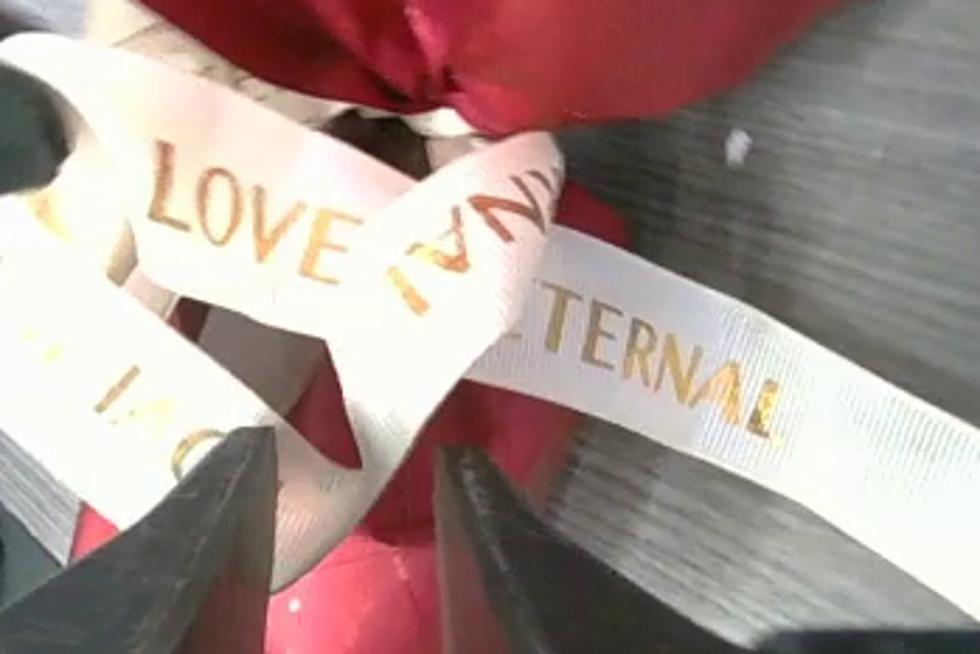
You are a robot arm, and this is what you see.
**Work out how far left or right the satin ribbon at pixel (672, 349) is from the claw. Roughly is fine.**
Right 48mm.

